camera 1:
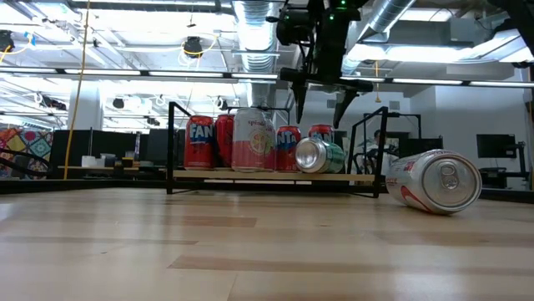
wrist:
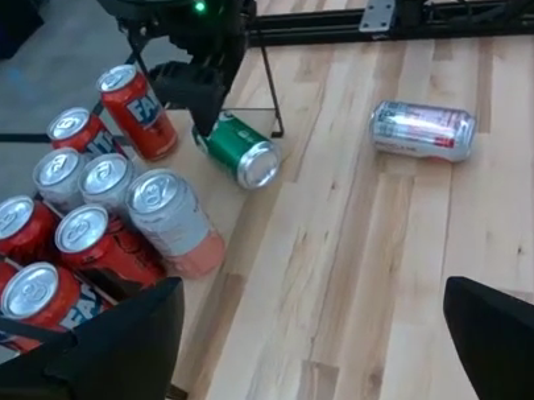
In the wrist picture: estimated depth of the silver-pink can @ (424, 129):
20.6 inches.
